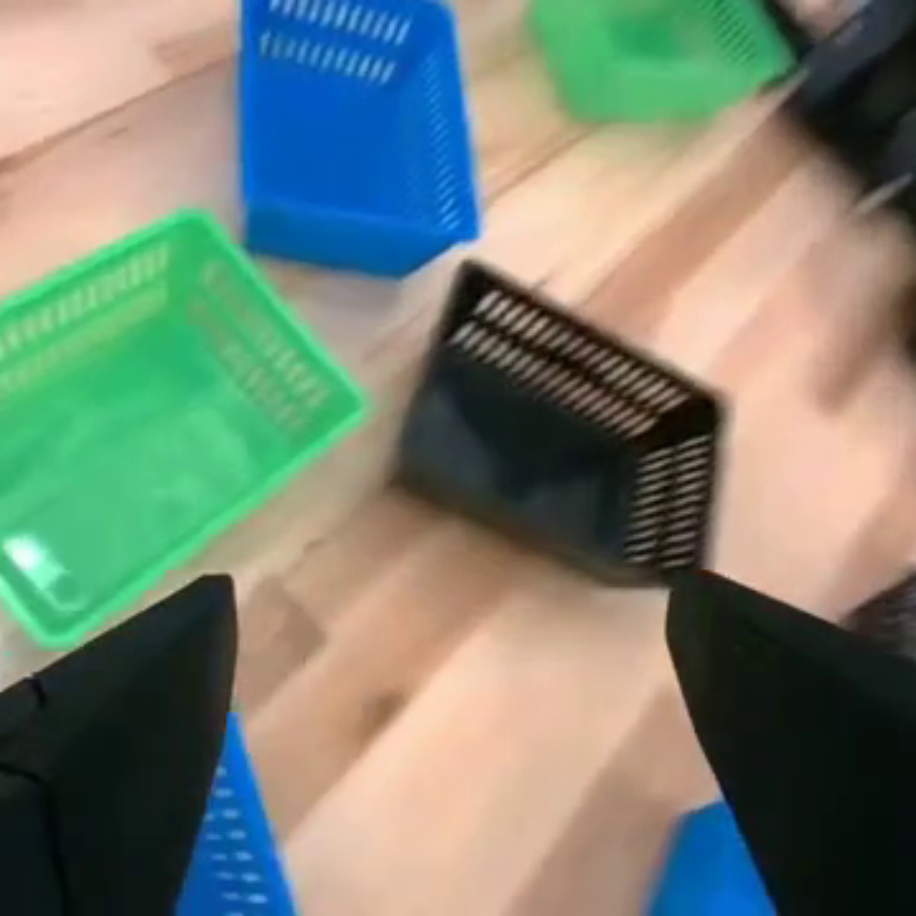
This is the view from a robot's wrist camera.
Q1. Side of the blue basket @ [354, 128] with respect to the end effector: left or right?
A1. left

Q2. How far is the blue basket @ [354, 128] in front of your fingers, counting only the gripper's forward direction in mm?
A2. 404 mm

